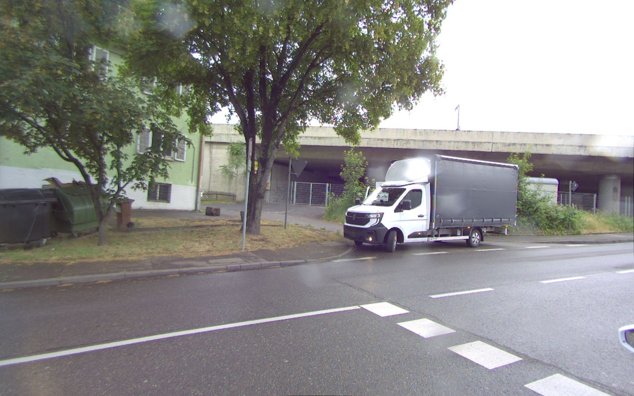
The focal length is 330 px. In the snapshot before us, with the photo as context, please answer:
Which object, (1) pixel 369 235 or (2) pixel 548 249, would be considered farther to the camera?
(2) pixel 548 249

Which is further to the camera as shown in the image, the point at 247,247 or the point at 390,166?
the point at 390,166

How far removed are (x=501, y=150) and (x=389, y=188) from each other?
2234 centimetres

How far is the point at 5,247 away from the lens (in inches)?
309

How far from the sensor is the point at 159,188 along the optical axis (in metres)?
18.7

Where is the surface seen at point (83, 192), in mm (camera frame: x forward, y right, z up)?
(9128, -6639, 221)

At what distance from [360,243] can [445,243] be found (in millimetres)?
3614

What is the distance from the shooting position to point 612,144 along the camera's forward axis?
27235mm

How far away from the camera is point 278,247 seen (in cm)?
970

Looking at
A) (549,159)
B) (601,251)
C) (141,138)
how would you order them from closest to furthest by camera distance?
(601,251), (141,138), (549,159)

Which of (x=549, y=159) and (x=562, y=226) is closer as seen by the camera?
(x=562, y=226)

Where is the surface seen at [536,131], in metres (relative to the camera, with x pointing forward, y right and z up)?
(28.20, 18.86, 5.72)

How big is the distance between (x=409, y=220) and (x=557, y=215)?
12.8 m

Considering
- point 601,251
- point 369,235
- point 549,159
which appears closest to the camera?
point 369,235

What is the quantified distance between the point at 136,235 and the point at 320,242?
5.73 m

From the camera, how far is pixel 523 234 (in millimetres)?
16736

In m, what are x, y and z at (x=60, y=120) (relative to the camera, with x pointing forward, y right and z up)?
(8.11, -6.46, 1.92)

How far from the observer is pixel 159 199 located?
55.2ft

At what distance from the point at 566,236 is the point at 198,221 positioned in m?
17.2

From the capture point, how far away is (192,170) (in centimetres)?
1797

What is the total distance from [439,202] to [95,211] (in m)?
10.6

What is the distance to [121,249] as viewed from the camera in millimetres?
8315

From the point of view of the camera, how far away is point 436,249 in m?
10.7
